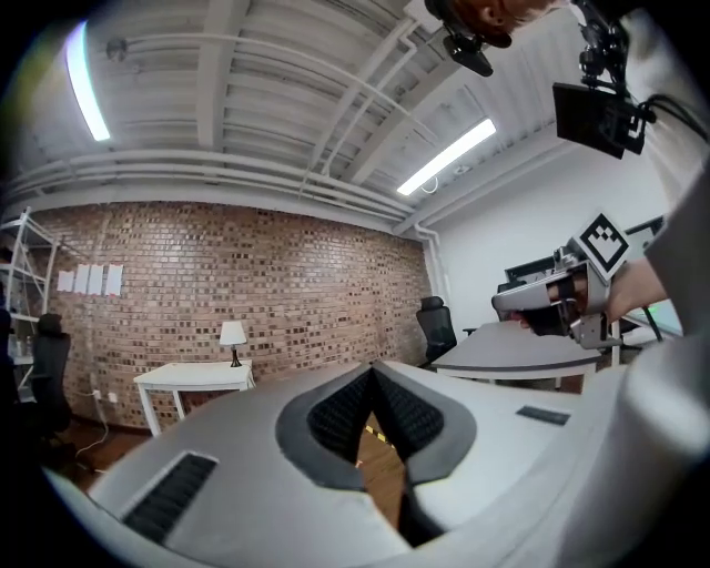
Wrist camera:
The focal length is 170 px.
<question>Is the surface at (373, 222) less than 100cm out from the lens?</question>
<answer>no</answer>
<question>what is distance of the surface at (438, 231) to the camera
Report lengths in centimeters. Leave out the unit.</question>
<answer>291.3</answer>
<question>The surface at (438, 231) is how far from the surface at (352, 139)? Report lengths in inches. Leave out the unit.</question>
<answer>84.6</answer>
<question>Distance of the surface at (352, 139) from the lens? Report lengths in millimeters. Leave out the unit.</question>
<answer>1523</answer>
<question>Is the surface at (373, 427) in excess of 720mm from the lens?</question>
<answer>yes</answer>
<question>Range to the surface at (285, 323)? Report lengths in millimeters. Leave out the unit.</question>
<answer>1563</answer>
